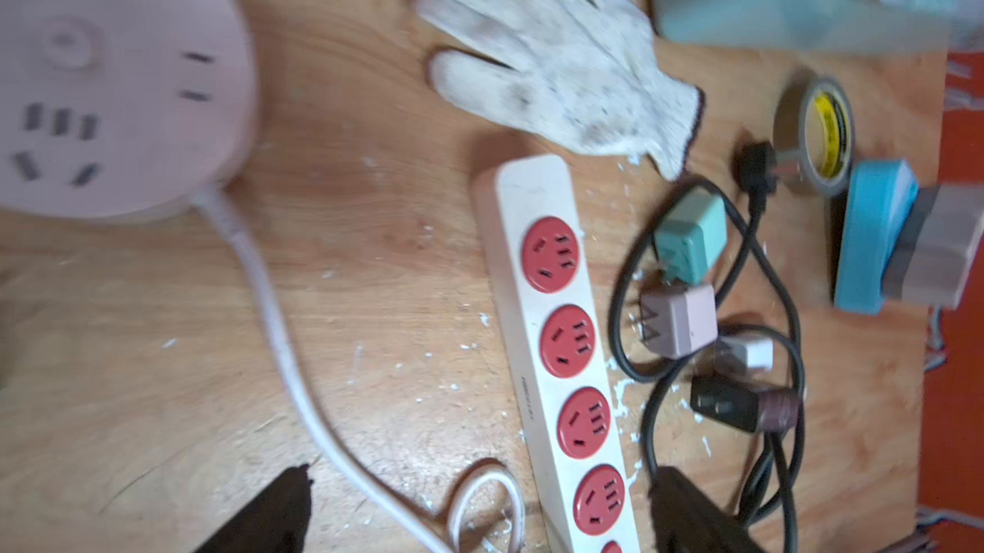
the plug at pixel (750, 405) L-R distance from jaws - 18.8cm right
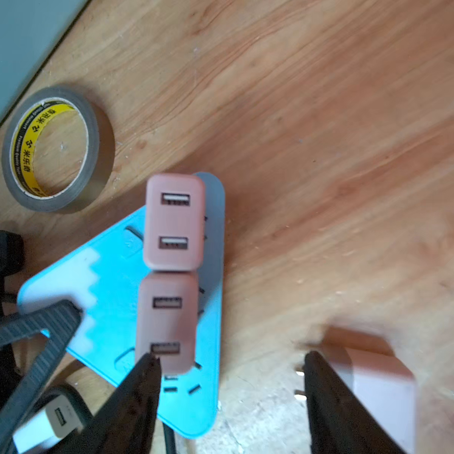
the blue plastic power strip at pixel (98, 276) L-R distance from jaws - 7.7cm left
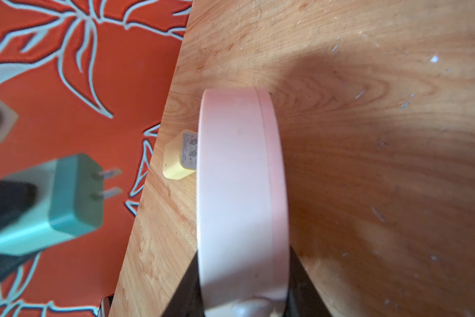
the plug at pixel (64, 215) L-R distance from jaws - 9.2cm left
